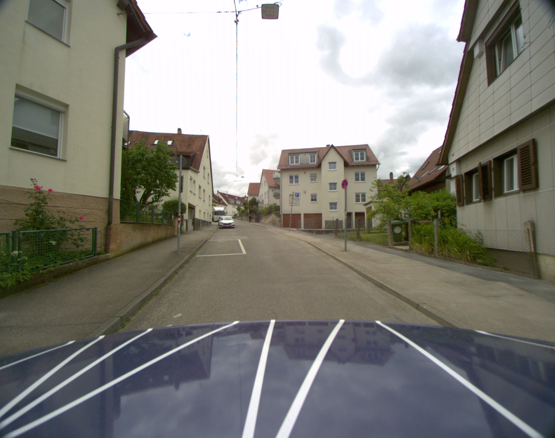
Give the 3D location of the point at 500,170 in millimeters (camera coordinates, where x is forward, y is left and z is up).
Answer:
(5527, -5895, 1287)

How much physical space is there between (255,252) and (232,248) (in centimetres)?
164

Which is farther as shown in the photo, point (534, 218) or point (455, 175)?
point (455, 175)

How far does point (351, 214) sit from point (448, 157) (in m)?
20.8

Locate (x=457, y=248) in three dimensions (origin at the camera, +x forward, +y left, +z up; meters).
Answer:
(6.15, -5.30, -0.87)

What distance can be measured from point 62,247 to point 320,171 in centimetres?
2652

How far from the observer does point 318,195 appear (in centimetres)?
2765

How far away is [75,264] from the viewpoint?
4.72m

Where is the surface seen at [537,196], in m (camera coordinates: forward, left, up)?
(4.29, -5.30, 0.47)

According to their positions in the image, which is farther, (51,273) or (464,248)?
(464,248)

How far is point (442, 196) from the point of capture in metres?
12.0

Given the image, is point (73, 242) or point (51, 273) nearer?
point (51, 273)

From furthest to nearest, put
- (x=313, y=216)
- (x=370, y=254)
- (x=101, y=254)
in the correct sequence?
(x=313, y=216)
(x=370, y=254)
(x=101, y=254)

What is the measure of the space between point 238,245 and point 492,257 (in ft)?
32.1

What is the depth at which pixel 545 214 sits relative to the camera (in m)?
4.12

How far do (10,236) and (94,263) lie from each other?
159 centimetres

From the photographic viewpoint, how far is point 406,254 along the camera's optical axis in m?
7.91

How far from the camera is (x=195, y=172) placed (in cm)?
2076

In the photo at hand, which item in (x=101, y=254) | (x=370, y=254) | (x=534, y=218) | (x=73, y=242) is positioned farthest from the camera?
(x=370, y=254)

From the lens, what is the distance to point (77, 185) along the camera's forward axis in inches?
209

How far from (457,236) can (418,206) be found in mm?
4268

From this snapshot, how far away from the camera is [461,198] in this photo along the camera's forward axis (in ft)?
23.2

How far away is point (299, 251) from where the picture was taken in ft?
34.4
